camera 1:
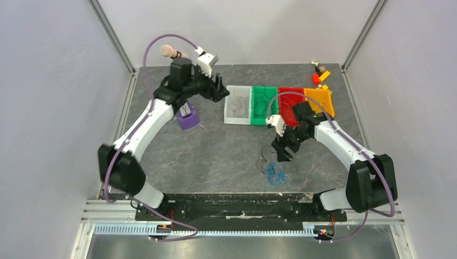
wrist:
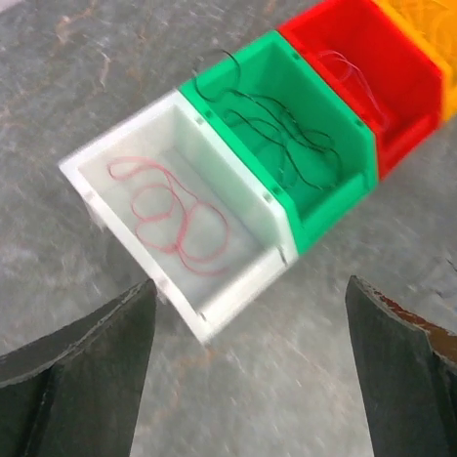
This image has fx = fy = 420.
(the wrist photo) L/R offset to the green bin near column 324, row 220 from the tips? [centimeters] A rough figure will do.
7 cm right
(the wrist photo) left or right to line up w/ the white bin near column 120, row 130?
left
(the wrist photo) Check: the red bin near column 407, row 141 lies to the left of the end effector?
no
